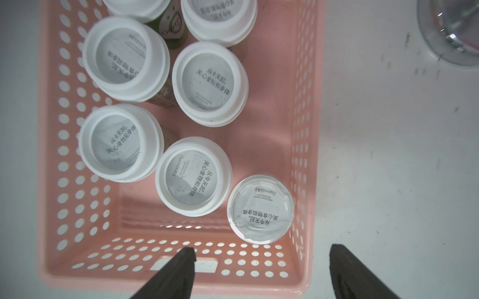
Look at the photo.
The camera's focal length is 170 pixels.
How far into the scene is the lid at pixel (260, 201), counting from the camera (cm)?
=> 17.2 centimeters
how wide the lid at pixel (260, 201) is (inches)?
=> 2.7 inches
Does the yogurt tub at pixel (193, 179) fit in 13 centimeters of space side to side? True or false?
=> True
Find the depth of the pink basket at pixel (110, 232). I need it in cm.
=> 22.3 centimeters
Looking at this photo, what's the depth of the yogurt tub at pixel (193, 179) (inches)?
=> 6.3 inches
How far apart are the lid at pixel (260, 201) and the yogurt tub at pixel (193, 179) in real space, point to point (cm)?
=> 7.0 centimeters
